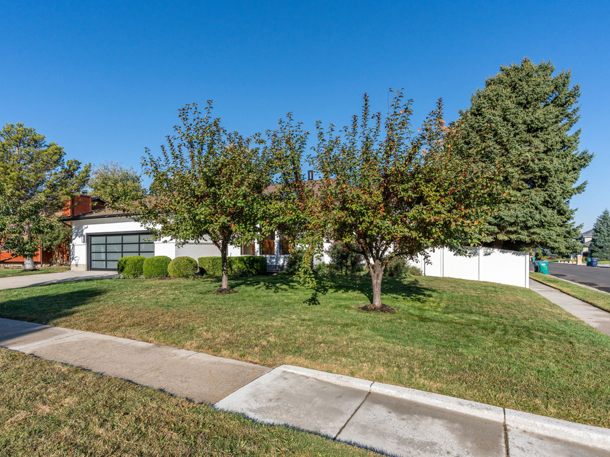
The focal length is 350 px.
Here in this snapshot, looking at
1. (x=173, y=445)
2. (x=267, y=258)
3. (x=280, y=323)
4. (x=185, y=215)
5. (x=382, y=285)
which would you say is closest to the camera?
(x=173, y=445)

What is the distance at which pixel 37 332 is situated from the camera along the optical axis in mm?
6721

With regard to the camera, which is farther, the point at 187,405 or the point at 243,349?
the point at 243,349

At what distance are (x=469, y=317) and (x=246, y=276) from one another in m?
11.4

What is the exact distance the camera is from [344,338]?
6.28m

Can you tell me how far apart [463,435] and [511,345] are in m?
3.43

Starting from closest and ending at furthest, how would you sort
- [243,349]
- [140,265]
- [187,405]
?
[187,405] → [243,349] → [140,265]

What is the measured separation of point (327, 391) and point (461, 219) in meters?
4.65

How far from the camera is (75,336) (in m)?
6.39

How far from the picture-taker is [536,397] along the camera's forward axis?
162 inches

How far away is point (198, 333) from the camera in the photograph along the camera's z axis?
6566 mm

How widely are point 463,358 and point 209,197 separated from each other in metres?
7.73

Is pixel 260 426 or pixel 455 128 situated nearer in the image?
pixel 260 426

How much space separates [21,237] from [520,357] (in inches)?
567

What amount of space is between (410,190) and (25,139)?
2719 cm

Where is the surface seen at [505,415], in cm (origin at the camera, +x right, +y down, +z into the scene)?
(204, 190, 365)

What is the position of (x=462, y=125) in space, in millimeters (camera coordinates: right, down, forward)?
(3605, -2365, 8216)

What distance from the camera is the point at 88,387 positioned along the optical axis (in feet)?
13.3

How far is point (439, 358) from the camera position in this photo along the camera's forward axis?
534 centimetres

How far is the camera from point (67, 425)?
321 centimetres

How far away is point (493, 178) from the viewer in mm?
7523

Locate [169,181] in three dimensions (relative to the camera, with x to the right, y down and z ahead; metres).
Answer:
(-4.15, -1.43, 10.75)

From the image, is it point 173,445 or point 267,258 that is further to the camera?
point 267,258
